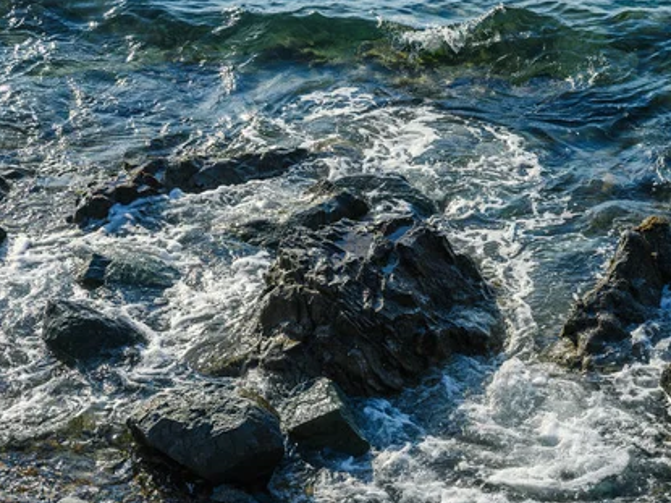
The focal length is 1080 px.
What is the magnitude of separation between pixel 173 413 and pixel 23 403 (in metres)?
1.76

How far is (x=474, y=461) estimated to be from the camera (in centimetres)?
883

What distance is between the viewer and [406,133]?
1587 cm

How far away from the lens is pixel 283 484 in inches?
341

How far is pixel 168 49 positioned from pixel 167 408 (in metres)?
12.3

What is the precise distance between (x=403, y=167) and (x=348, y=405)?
5.93 m

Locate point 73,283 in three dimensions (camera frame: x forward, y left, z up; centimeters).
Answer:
(1207, 291, -36)

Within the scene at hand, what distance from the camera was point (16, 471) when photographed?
883cm

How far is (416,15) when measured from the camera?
20.9 meters

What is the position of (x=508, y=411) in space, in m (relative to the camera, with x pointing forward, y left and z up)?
(9.50, -1.54, -1.42)

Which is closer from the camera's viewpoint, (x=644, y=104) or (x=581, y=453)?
(x=581, y=453)

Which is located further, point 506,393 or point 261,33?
point 261,33

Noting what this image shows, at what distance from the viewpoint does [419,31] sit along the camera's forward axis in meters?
19.7

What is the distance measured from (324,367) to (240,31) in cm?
1181

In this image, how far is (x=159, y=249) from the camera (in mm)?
12836

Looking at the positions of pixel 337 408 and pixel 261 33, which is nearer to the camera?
pixel 337 408

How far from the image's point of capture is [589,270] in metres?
12.1

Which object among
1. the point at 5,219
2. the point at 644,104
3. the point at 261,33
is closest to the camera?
the point at 5,219

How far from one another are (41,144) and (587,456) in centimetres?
1018

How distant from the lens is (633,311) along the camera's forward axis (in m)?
10.8

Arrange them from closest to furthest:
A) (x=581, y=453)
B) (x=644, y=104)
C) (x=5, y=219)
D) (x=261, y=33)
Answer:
(x=581, y=453) → (x=5, y=219) → (x=644, y=104) → (x=261, y=33)

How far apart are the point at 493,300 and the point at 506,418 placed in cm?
217

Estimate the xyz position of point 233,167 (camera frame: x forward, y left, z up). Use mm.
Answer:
(14656, 1376, 1136)
